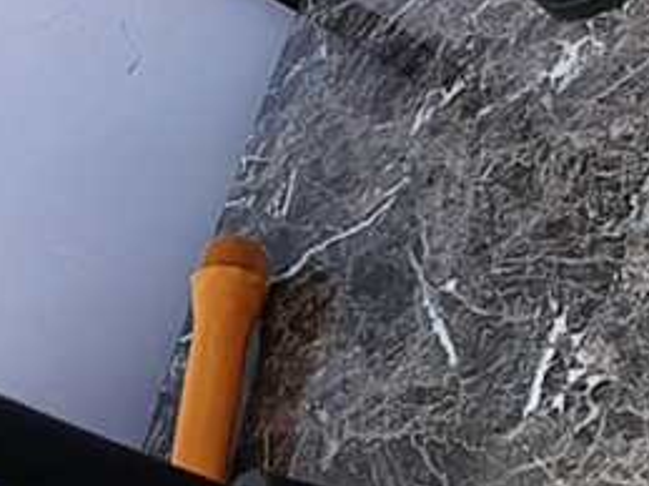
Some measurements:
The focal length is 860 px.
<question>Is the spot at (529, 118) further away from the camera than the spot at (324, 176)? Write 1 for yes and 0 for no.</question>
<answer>0</answer>
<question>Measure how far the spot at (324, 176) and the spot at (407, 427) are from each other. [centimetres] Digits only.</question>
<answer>23.1</answer>
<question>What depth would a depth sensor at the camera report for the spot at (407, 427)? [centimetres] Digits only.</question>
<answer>35.4</answer>
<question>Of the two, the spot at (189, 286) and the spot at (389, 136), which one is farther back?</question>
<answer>spot at (189, 286)</answer>
